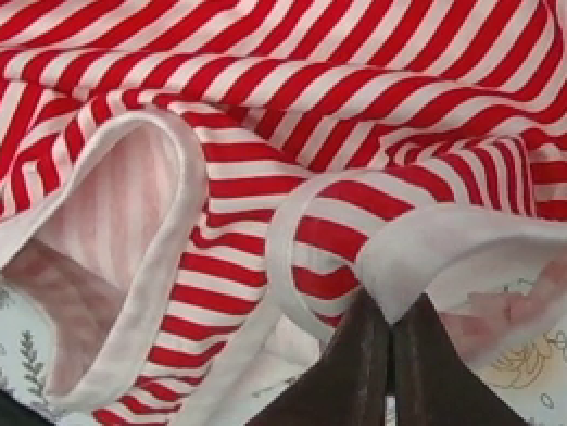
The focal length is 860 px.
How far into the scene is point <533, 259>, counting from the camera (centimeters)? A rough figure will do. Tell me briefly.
Point <533, 259> sits 17 centimeters from the camera.
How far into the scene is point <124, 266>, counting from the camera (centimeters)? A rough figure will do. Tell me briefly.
Point <124, 266> sits 24 centimeters from the camera.
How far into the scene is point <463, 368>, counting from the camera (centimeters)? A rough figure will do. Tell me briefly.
Point <463, 368> sits 10 centimeters from the camera.
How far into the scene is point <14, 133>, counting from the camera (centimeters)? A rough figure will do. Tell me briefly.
Point <14, 133> sits 25 centimeters from the camera.
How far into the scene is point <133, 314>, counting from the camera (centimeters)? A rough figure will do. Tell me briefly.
Point <133, 314> sits 23 centimeters from the camera.
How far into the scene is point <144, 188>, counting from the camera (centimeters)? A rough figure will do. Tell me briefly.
Point <144, 188> sits 23 centimeters from the camera.
